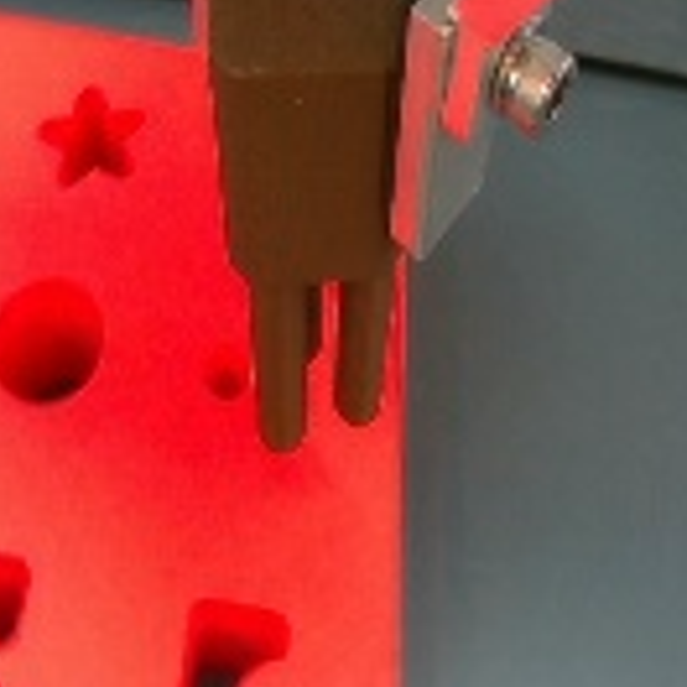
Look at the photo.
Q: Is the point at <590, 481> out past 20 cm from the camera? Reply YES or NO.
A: YES
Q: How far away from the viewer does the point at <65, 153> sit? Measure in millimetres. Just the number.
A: 281
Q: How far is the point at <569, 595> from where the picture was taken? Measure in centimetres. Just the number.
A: 29.3
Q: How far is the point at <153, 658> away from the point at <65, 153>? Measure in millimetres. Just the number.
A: 140
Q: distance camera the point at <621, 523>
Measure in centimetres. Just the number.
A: 30.8
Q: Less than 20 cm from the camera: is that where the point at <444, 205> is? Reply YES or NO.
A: YES
